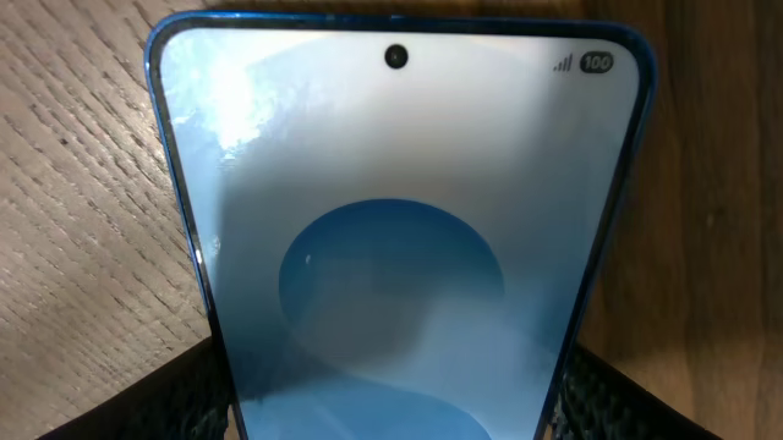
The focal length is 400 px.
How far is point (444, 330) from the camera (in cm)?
8.0
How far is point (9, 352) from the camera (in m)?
0.097
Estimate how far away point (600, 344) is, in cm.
9.6
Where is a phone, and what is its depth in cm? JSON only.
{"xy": [400, 148], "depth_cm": 6.4}
